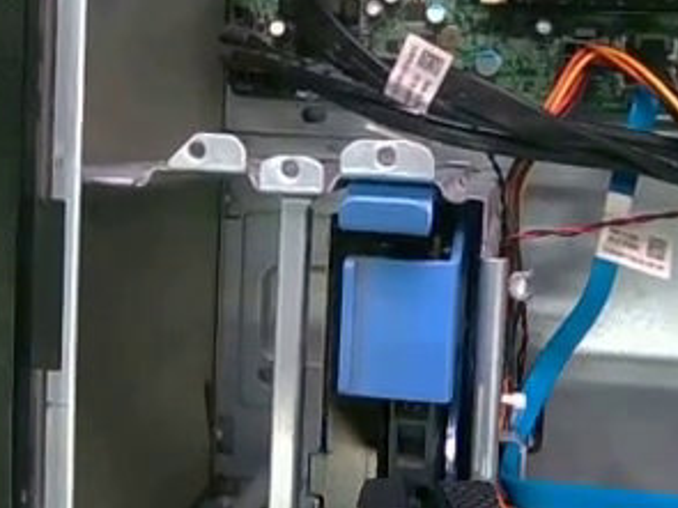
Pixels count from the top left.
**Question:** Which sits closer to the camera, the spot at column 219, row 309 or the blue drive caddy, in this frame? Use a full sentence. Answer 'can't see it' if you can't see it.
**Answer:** In the depth comparison of the spot at column 219, row 309 and the blue drive caddy, the closer one is the blue drive caddy.

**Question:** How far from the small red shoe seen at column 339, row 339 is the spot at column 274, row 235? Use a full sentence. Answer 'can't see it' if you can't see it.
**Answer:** can't see it

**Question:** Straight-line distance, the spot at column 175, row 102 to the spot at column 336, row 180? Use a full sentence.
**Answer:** The direct distance between the spot at column 175, row 102 and the spot at column 336, row 180 works out to 4 inches.

